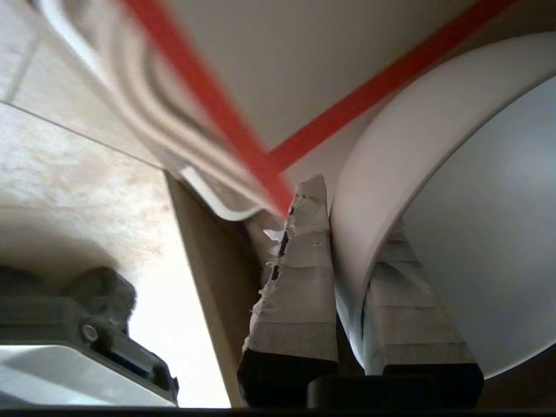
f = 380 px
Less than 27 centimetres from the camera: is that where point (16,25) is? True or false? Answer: False
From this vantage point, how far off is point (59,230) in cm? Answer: 65.2 centimetres
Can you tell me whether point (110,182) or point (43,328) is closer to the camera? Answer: Point (43,328)
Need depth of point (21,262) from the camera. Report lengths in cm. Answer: 65.8 centimetres
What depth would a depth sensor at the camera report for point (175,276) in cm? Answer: 79.2 centimetres
